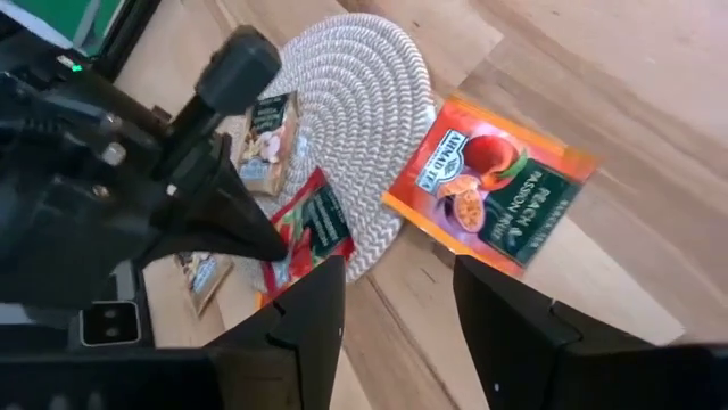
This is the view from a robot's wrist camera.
the orange peach sachet at (489, 188) forward separation from fingertips along the approach axis	2.6 inches
tool-frame up/down offset to the orange peach sachet at (489, 188)	Up 0.1 inches
required lateral move for the orange peach sachet at (489, 188)	Right
